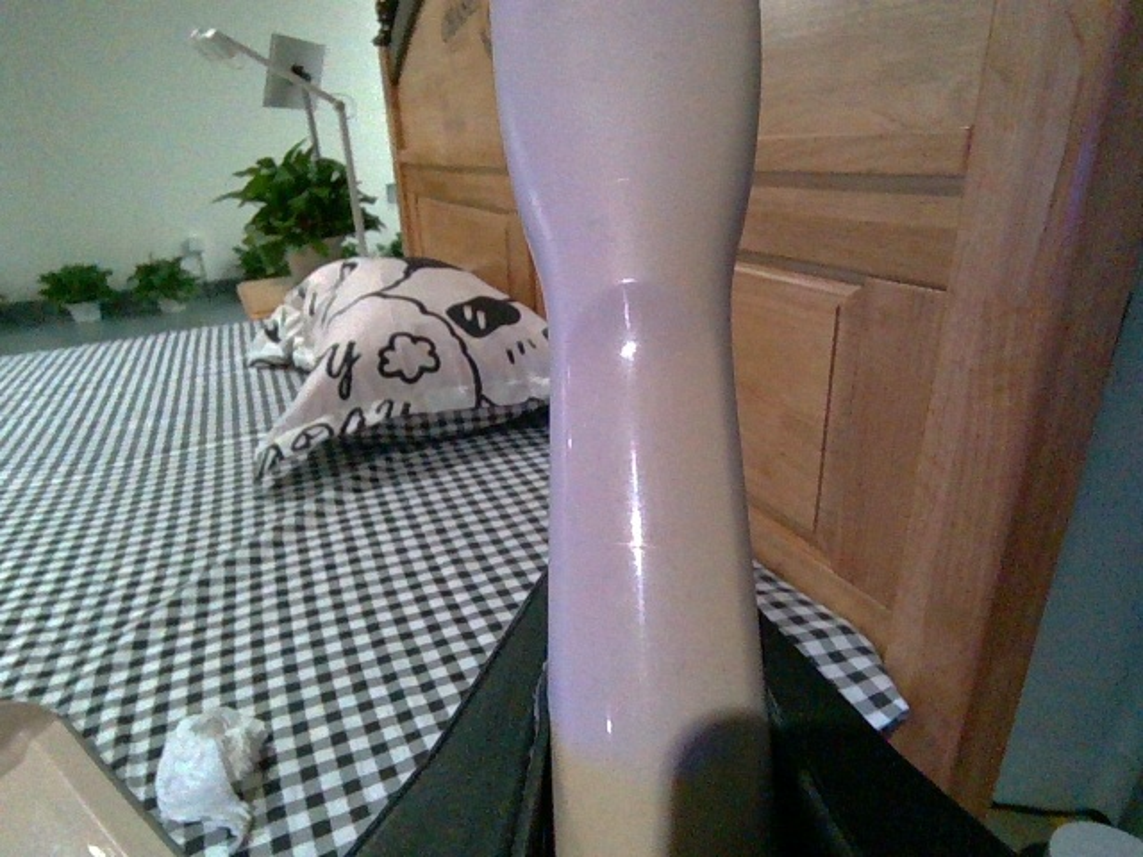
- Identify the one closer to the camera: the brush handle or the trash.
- The brush handle
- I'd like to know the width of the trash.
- 5.8 cm
